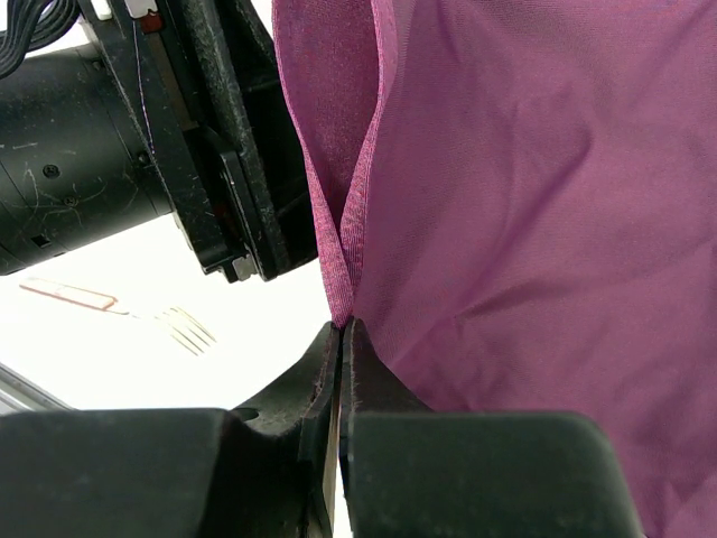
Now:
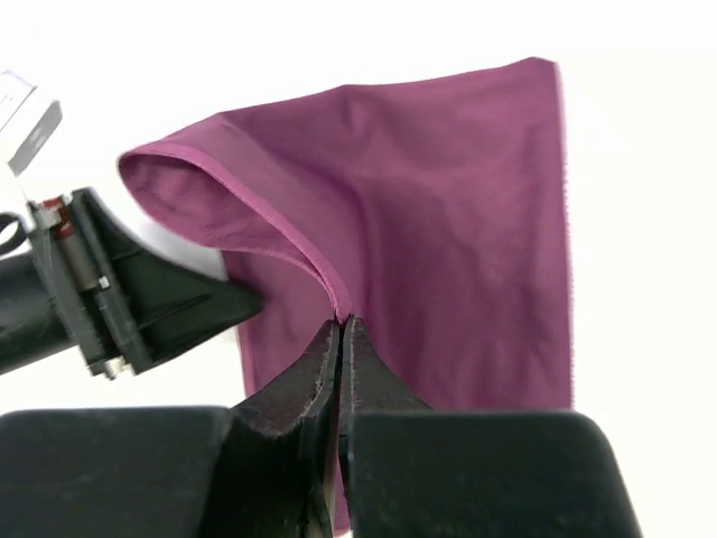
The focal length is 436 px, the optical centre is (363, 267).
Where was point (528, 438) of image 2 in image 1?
on the gripper
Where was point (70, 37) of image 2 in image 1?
out of view
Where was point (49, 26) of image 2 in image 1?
out of view
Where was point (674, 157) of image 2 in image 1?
out of view
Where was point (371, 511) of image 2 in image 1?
on the gripper
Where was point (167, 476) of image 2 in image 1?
on the gripper
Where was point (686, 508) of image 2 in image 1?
out of view
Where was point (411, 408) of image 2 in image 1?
on the gripper
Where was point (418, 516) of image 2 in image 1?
on the gripper
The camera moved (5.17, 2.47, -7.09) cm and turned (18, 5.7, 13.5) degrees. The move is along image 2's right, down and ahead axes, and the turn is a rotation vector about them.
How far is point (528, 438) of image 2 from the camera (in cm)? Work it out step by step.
Match in image 1: it moves with the camera, so can't triangulate
Depth by eye ≈ 3.0 cm
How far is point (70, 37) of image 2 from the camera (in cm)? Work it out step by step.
Match in image 1: out of view, so can't triangulate
Depth by eye ≈ 32.7 cm
